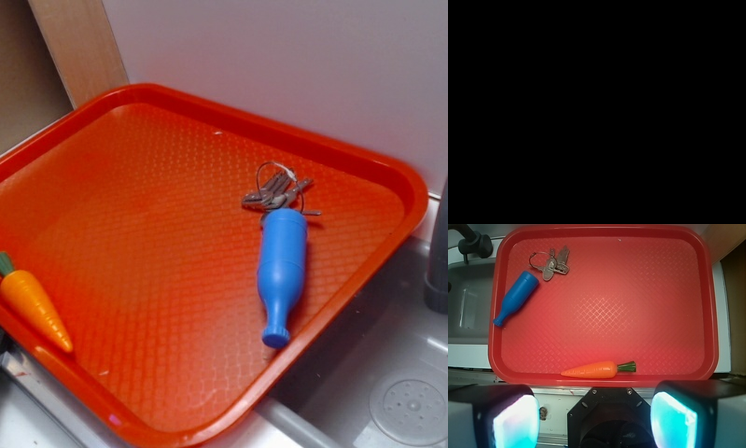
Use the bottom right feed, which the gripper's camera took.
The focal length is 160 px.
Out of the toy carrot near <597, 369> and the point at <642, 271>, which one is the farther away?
the point at <642, 271>

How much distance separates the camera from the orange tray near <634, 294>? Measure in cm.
31.4 cm

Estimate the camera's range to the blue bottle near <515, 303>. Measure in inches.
11.2 in

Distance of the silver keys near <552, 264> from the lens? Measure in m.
0.313 m

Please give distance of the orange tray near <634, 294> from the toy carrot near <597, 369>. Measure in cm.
16.5 cm

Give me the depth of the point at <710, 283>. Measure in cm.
30.5 cm

